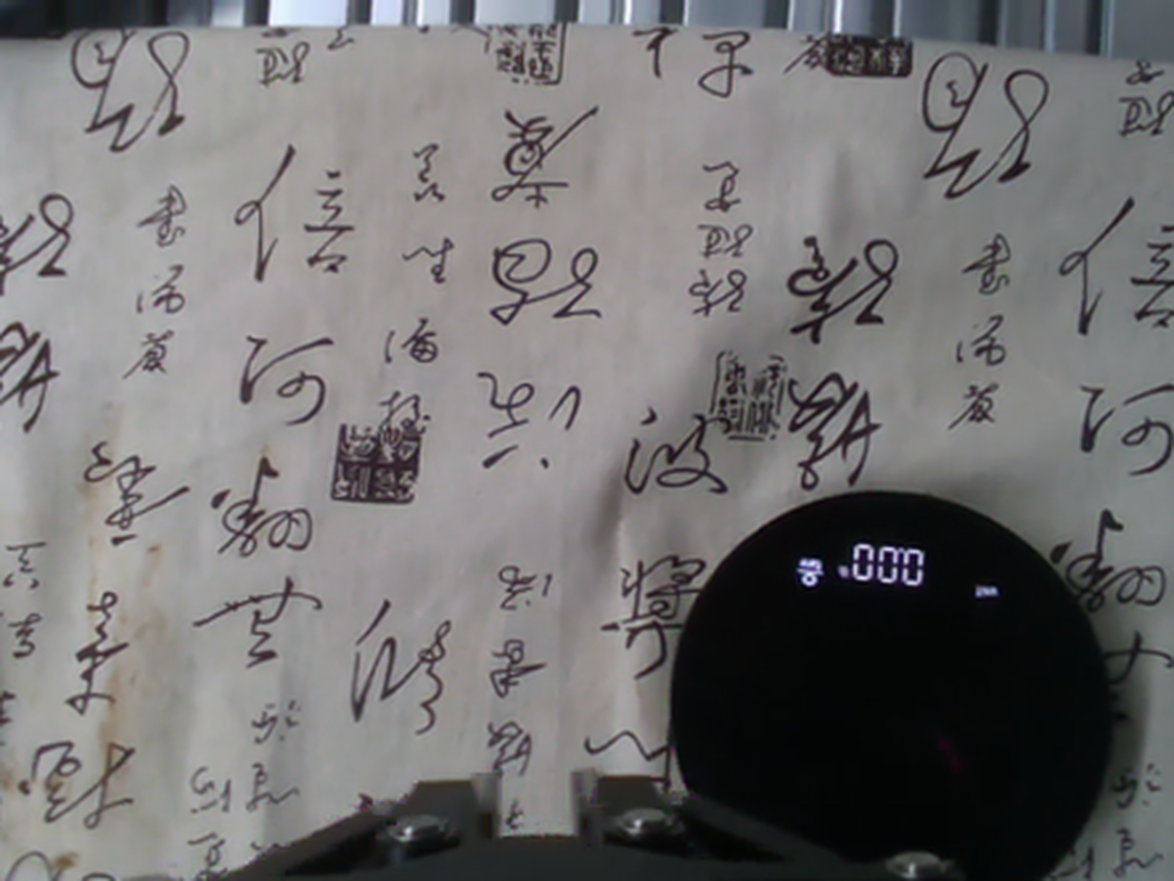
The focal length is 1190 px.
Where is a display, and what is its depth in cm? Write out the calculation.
Pixel: (895, 678)
Endpoints: (702, 592), (1104, 774)
Apparent size = sqrt((1104 - 702)^2 + (774 - 592)^2) = 441 px
Real size ≈ 14.5 cm
Depth = focal length * real size / apparent size = 1190 * 14.5 / 441 = 39.1 cm
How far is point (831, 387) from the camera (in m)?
0.43
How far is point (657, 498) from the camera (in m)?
0.43
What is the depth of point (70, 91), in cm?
44.2
